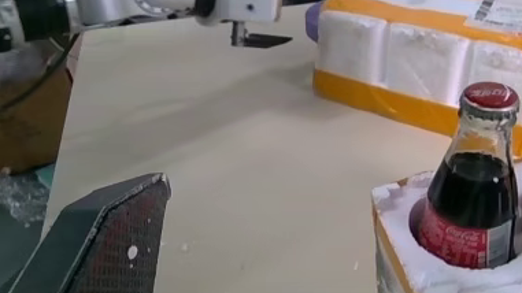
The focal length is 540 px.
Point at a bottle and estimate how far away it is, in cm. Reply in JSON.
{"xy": [469, 218], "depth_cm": 24.4}
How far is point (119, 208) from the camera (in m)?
0.079
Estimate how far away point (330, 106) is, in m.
0.573
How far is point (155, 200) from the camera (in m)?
0.095
